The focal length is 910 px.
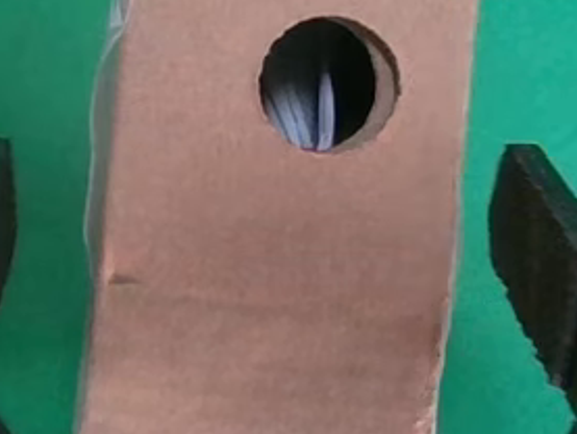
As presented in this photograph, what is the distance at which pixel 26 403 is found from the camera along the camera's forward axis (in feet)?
1.214

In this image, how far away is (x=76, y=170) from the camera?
0.362 m

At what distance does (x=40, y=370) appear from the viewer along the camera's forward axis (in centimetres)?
36.9

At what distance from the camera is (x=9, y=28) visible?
35.6 cm

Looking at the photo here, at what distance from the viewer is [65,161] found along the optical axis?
1.187ft
